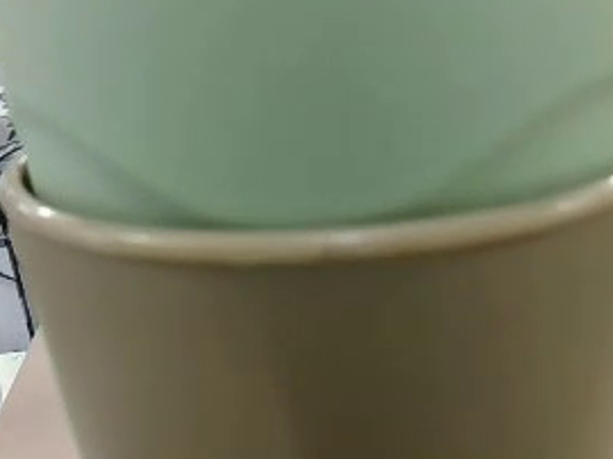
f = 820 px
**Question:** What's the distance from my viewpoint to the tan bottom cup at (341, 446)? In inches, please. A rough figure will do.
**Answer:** 3 in, roughly.

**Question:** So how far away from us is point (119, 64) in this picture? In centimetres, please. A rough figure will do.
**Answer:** Roughly 6 cm.

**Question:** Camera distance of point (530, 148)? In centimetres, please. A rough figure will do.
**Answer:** Roughly 6 cm.

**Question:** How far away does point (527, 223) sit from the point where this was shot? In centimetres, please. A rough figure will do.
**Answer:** Estimated at 6 cm.

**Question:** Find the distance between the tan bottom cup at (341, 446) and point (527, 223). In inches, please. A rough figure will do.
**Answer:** Straight line: 1 in.

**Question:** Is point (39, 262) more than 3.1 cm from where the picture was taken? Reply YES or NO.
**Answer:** YES

